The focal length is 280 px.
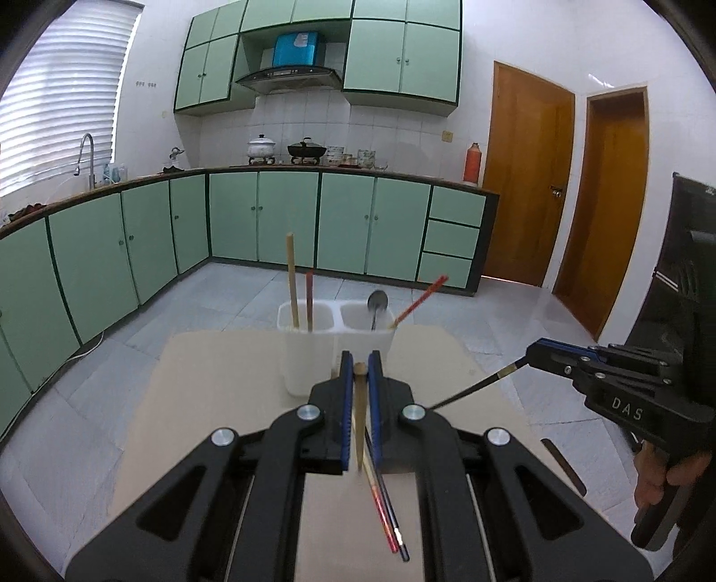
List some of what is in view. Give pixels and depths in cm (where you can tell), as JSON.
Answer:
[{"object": "white two-compartment plastic holder", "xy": [334, 329], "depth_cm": 33.0}, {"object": "slim black chopstick", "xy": [475, 388]}]

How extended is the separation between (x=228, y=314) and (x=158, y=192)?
926 mm

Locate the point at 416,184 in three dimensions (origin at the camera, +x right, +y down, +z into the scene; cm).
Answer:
(36.7, -70.7, 166.5)

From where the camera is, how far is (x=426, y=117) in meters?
1.900

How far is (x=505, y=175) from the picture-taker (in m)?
2.004

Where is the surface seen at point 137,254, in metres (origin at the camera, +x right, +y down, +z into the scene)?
(-1.312, -0.230, 1.211)

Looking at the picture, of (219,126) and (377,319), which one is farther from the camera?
(219,126)

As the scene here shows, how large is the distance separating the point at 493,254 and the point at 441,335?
2120mm

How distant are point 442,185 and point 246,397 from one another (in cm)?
169.5

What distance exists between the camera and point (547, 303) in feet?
6.762

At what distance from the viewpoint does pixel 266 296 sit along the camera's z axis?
5.514ft

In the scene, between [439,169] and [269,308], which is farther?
[439,169]

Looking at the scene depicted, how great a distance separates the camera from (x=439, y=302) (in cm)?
183.6

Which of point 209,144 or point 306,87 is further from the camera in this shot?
point 209,144

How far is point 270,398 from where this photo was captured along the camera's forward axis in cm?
36.6

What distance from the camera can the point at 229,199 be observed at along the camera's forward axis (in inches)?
73.36

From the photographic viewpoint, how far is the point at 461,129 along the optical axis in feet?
6.235

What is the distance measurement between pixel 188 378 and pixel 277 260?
5.776ft
